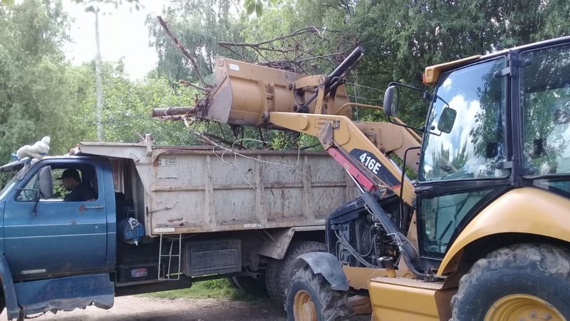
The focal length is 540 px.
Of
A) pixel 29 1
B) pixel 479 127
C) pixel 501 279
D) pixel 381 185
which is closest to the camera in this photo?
pixel 501 279

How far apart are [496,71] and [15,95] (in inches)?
657

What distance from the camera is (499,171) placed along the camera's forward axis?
3.87 metres

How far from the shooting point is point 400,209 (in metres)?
5.30

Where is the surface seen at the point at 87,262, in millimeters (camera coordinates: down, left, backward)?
(1203, 2333, -6453)

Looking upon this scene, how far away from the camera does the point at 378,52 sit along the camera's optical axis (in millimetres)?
9602

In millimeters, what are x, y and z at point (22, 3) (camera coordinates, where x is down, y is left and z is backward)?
(-5033, 8411, -17453)

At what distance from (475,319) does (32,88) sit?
55.5 ft

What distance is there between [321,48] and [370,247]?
4.86 m

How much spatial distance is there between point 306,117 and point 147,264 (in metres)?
2.85

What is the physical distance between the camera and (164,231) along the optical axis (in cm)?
659

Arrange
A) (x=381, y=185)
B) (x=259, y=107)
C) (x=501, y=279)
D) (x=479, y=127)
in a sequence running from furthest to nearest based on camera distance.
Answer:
(x=259, y=107)
(x=381, y=185)
(x=479, y=127)
(x=501, y=279)

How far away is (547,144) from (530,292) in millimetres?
994

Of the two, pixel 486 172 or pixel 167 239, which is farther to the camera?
pixel 167 239

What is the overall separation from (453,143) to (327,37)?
18.5 feet

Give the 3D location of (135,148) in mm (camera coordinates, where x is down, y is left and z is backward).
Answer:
(-151, 1817, -6602)

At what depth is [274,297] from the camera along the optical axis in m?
7.62

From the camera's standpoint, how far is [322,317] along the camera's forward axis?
521 centimetres

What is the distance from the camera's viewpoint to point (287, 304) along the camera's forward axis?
5.76 metres

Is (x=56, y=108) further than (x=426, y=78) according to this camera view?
Yes

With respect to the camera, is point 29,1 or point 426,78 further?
point 29,1

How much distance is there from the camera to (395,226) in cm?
508

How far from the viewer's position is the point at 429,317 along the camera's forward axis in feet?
13.7
